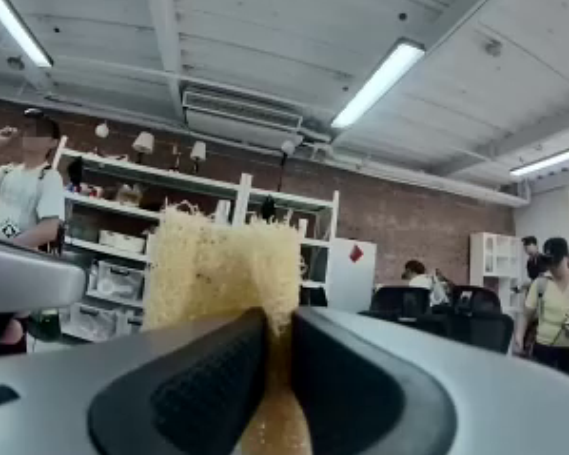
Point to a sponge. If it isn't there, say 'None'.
217,273
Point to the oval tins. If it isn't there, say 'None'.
None
